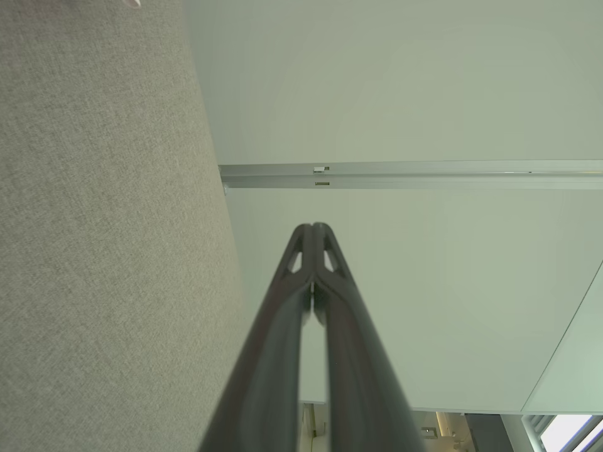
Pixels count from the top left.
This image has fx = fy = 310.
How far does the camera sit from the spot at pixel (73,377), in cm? 17.2 centimeters.
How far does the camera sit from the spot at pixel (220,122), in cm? 66.6 centimeters.
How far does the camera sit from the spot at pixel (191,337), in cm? 30.8 centimeters.
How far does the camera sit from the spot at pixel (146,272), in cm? 23.6 centimeters.
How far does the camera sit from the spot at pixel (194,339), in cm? 31.3 centimeters.
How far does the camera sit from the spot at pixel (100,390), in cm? 19.2 centimeters.
